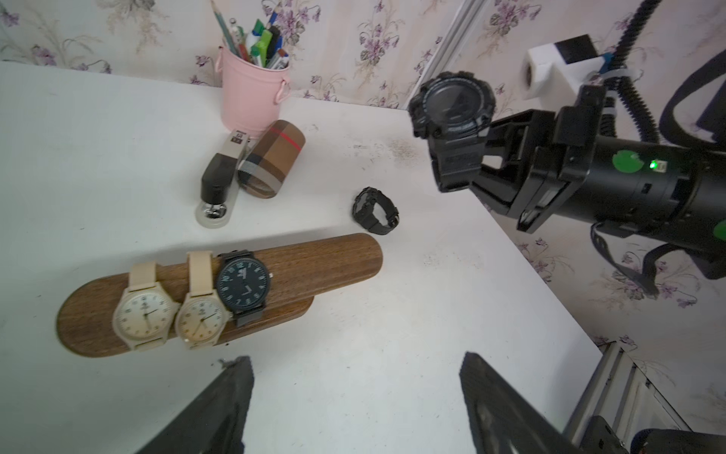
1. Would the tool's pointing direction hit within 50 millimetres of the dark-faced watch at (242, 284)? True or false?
false
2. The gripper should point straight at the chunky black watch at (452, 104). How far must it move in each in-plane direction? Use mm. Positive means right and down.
(+60, -78)
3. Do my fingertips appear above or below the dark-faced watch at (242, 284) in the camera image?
below
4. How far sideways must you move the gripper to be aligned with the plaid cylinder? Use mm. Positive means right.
-126
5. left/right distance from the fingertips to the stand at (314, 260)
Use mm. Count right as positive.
-43
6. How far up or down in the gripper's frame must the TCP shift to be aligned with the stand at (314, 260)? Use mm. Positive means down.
+54
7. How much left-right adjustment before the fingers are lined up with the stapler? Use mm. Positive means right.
-154
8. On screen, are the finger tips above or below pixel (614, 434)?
above
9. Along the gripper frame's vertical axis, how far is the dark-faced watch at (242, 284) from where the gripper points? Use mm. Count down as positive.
+45
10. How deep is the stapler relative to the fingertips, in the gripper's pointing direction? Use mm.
210
